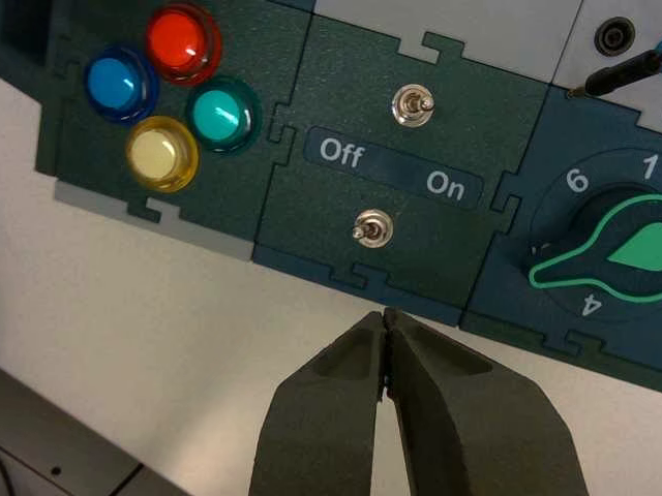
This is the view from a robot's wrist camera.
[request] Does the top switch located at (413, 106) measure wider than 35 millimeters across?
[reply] no
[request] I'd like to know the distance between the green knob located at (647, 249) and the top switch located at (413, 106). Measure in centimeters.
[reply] 10.5 centimeters
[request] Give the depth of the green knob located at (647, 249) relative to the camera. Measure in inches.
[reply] 6.4 inches
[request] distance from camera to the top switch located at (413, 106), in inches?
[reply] 7.1 inches
